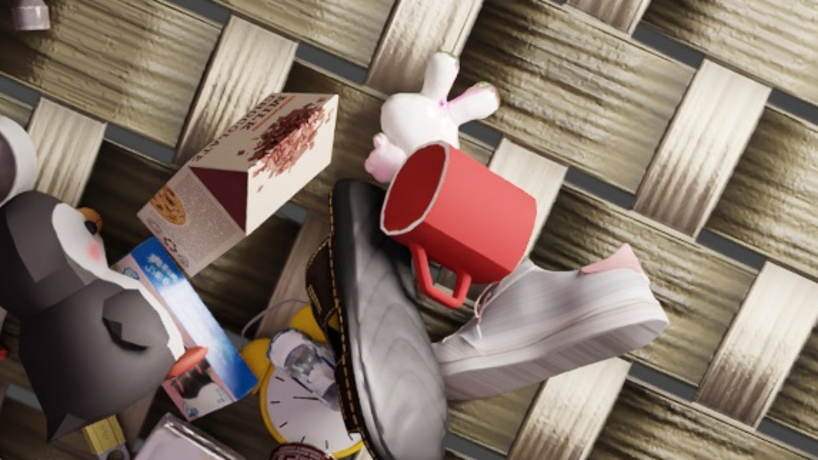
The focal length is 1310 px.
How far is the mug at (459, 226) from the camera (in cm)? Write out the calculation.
Edges: (388, 187), (516, 267)
Actual span ≈ 12.3 cm
Span in the image = √((516 - 388)² + (267 - 187)²) = 151 px
Depth = focal length · actual span / span in the image = 1310 · 12.3 / 151 = 106.7 cm
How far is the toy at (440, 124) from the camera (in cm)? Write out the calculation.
Edges: (378, 183), (484, 82)
Actual span ≈ 12.2 cm
Span in the image = √((484 - 378)² + (183 - 82)²) = 146 px
Depth = focal length · actual span / span in the image = 1310 · 12.2 / 146 = 109.5 cm
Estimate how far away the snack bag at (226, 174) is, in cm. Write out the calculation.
Edges: (163, 246), (337, 96)
Actual span ≈ 17.8 cm
Span in the image = √((337 - 163)² + (246 - 96)²) = 230 px
Depth = focal length · actual span / span in the image = 1310 · 17.8 / 230 = 101.4 cm
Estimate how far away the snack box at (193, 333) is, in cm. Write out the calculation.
Edges: (125, 255), (225, 407)
Actual span ≈ 15.6 cm
Span in the image = √((225 - 125)² + (407 - 255)²) = 182 px
Depth = focal length · actual span / span in the image = 1310 · 15.6 / 182 = 112.3 cm
